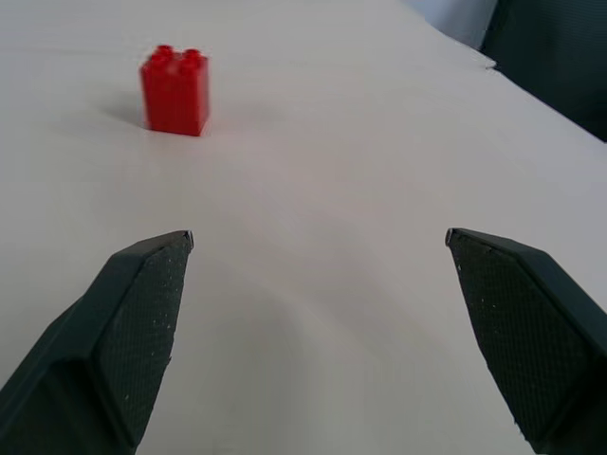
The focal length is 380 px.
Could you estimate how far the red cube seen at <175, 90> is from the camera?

20.1 cm

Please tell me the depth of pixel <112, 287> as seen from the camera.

6.6 cm

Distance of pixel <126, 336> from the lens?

6.4 cm

